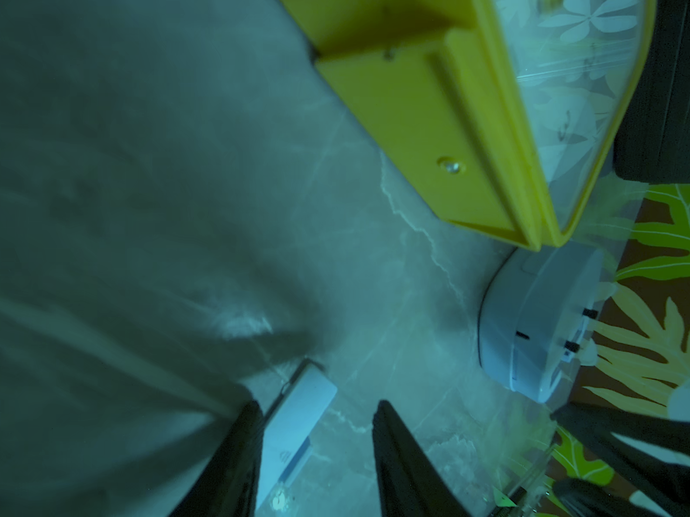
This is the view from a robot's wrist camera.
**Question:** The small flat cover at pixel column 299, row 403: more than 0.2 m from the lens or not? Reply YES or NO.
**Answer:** NO

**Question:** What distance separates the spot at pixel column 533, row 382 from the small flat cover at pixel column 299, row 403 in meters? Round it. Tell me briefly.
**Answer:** Somewhere around 0.16 m.

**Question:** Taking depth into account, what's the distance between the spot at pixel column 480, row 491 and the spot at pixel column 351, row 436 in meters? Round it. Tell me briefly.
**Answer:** Around 0.30 m, point to point.

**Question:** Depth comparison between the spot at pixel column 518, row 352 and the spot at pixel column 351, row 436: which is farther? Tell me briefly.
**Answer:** the spot at pixel column 518, row 352

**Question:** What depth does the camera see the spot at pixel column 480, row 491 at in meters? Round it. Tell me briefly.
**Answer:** It's 0.34 m away.

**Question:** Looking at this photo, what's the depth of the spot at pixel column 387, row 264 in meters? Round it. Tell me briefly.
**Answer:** About 0.12 m.

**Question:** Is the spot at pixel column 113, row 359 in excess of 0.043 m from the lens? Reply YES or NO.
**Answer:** YES

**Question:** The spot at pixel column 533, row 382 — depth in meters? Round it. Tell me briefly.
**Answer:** I'd say 0.19 m.

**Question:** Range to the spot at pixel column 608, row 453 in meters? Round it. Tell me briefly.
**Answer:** Roughly 0.15 m from the viewpoint.

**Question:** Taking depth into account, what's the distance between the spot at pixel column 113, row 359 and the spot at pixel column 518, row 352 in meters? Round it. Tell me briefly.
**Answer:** Somewhere around 0.21 m.

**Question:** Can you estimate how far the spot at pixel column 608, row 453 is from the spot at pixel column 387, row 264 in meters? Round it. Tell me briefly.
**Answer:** approx 0.13 m

